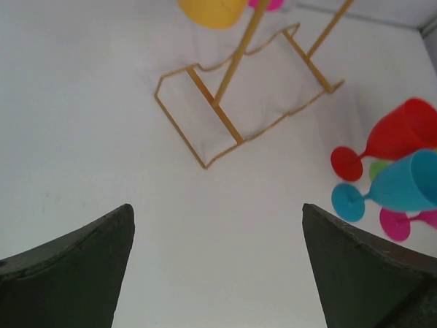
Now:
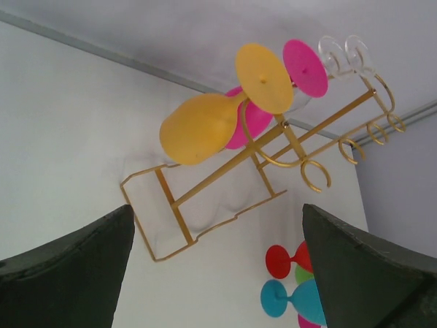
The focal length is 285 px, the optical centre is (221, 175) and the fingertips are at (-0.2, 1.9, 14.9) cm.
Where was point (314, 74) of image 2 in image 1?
out of view
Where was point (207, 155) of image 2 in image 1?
[237, 4]
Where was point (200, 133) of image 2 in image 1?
out of view
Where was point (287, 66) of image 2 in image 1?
out of view
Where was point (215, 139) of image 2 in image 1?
out of view
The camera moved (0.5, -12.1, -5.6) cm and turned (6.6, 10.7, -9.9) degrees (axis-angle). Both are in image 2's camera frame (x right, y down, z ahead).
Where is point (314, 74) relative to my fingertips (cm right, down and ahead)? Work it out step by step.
In image 1: out of view, so can't triangulate
Depth by eye ≈ 34.1 cm
Right of the camera ≈ 11.2 cm
Down from the camera ≈ -12.3 cm
Offset = (right, down, depth) - fingertips = (11.2, -12.3, 34.1) - (-0.2, 1.9, 14.9) = (11.4, -14.2, 19.2) cm
Between the fingers? no
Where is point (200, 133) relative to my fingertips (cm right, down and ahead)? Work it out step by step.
In image 1: out of view, so can't triangulate
Depth by eye ≈ 33.8 cm
Right of the camera = (x - centre x) · depth / focal length = (200 - 221) · 33.8 / 285 = -2.5 cm
Down from the camera = (y - centre y) · depth / focal length = (133 - 175) · 33.8 / 285 = -5.0 cm
Offset = (right, down, depth) - fingertips = (-2.5, -5.0, 33.8) - (-0.2, 1.9, 14.9) = (-2.3, -6.9, 18.9) cm
Between the fingers? no
